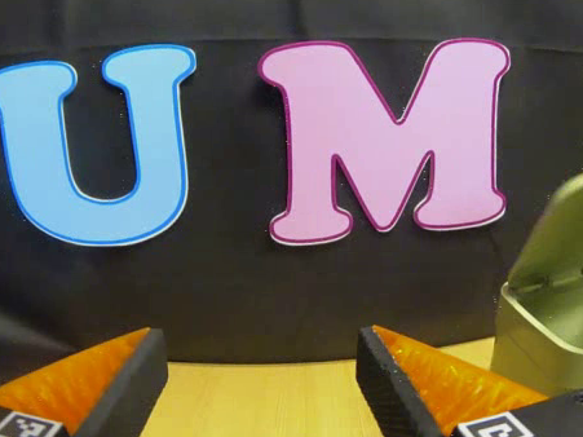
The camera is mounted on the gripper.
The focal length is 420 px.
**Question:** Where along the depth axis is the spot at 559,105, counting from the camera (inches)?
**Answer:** 19.3

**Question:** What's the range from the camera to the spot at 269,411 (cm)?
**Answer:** 59.2

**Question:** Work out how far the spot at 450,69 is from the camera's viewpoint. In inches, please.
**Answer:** 19.6

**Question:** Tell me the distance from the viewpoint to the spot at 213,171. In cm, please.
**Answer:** 53.2

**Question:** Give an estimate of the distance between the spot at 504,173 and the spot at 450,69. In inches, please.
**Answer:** 7.4

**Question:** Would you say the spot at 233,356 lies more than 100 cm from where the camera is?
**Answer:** nope

